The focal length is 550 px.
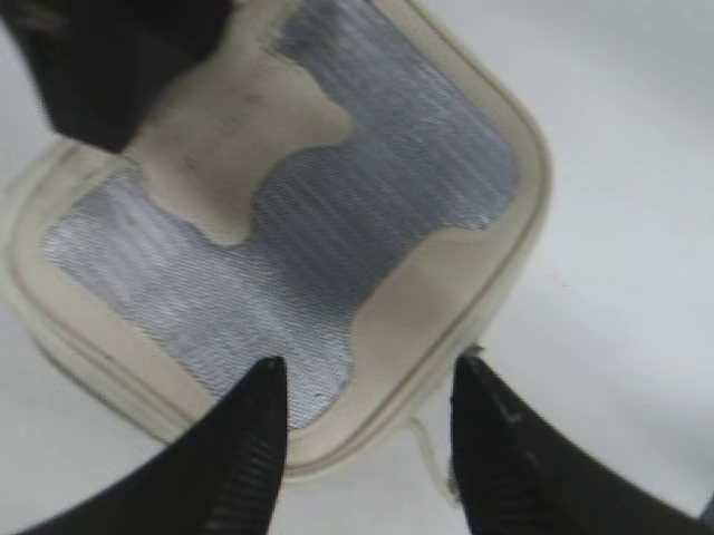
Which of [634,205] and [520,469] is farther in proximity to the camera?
[634,205]

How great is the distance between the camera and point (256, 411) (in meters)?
0.093

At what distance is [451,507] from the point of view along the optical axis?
1.006 feet

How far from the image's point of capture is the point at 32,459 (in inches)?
11.80

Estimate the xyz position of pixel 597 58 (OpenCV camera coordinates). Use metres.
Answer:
(0.170, -0.135, 0.392)

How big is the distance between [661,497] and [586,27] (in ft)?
1.028

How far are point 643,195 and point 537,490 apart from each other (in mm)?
345

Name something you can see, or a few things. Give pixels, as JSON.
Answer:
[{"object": "panel", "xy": [335, 223]}]

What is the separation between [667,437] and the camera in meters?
0.324

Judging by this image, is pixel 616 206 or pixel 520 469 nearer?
pixel 520 469

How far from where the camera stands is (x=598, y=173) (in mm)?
368

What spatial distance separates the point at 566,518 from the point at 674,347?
32.5 cm

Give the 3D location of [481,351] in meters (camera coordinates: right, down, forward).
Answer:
(0.075, 0.062, 0.330)

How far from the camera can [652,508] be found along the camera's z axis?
0.067 metres

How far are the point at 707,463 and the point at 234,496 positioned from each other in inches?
13.44

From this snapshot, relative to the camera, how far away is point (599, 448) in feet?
1.052

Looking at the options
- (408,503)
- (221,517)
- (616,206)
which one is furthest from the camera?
(616,206)

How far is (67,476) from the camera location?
299 millimetres
